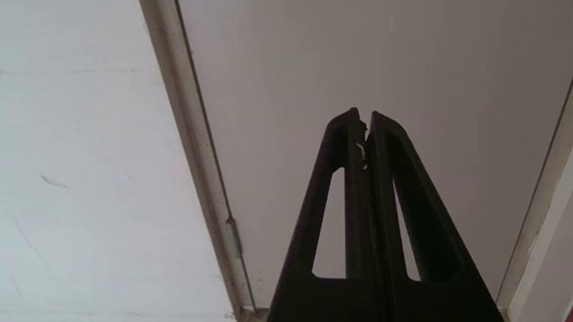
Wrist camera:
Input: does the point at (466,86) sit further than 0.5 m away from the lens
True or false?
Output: true
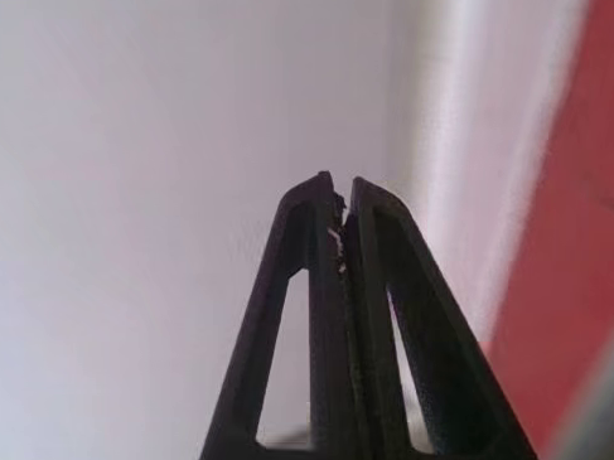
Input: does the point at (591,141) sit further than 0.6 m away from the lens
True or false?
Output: true
